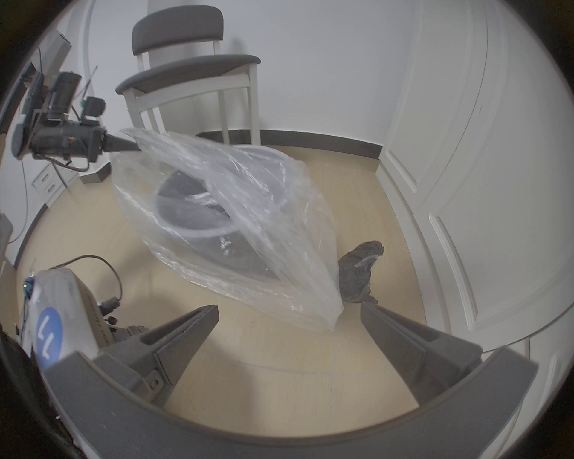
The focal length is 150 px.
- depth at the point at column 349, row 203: 544 millimetres.
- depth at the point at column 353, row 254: 260 millimetres.
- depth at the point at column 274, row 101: 672 millimetres.
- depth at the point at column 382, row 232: 460 millimetres.
